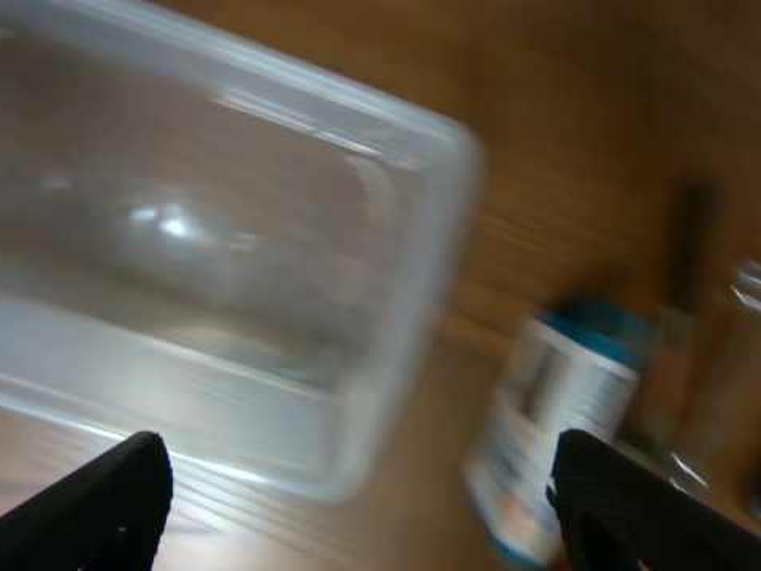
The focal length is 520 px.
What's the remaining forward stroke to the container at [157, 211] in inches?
9.3 inches

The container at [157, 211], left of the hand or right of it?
left

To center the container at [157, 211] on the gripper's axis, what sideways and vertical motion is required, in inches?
4.8 inches left, 0.8 inches down

